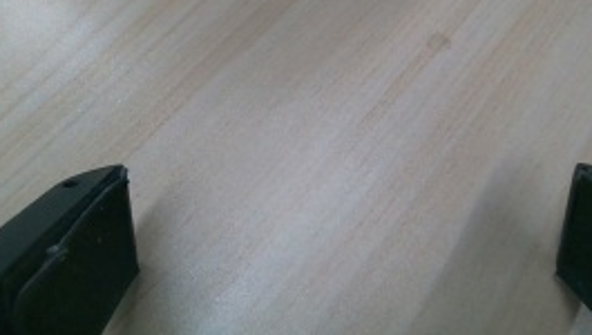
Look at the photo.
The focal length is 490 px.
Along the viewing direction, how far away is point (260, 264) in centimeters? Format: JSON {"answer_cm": 10.1}
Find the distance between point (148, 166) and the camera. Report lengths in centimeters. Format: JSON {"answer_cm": 11.2}
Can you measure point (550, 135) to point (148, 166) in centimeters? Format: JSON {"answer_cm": 9.5}
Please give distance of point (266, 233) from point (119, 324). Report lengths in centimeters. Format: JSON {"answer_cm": 3.4}
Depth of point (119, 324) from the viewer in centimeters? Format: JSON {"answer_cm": 9.6}
